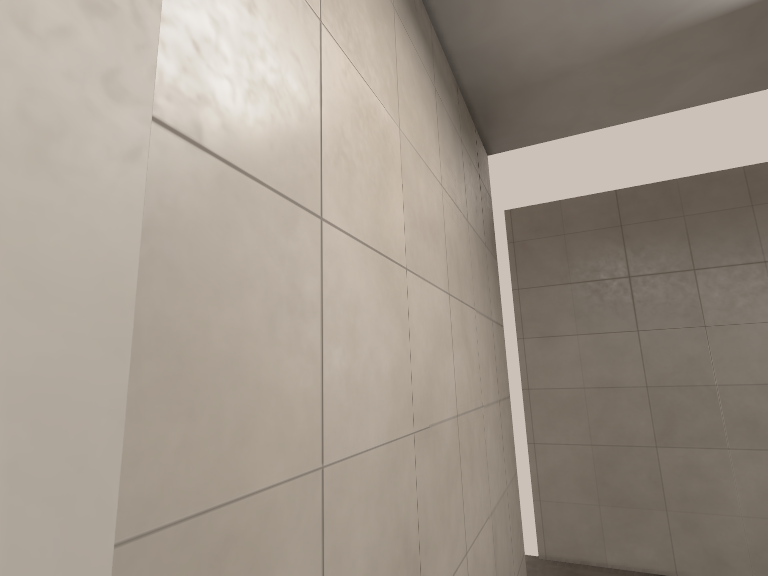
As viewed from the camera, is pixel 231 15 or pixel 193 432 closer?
pixel 193 432

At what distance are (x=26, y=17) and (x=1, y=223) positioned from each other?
0.098 meters

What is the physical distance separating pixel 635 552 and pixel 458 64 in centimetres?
324.4

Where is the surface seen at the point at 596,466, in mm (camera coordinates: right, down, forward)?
(1522, 1278, 3030)

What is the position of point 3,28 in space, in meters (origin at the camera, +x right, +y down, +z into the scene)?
(-0.166, -0.113, 0.184)

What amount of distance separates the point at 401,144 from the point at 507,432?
164.4 centimetres

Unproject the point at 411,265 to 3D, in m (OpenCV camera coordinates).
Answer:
(0.073, -0.060, 1.122)

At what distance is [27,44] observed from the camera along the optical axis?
0.630 ft

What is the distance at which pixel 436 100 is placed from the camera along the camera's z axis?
1603mm

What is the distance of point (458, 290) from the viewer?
1571 millimetres

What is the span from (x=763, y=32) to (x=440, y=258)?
176.9cm

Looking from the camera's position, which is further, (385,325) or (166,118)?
(385,325)

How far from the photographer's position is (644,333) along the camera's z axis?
120.14 inches

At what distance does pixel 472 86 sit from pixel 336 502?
1.983m

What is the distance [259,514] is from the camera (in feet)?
1.675

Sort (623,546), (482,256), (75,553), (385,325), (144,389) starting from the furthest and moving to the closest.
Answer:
(623,546)
(482,256)
(385,325)
(144,389)
(75,553)

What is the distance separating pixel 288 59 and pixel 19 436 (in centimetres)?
67.3

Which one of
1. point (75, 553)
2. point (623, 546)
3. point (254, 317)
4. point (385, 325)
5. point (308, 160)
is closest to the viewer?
point (75, 553)

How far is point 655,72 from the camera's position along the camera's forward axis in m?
2.006

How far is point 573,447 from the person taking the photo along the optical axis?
3.110m

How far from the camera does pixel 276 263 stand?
0.597 meters

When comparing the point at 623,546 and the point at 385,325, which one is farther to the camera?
the point at 623,546

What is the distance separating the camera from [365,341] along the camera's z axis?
0.823m
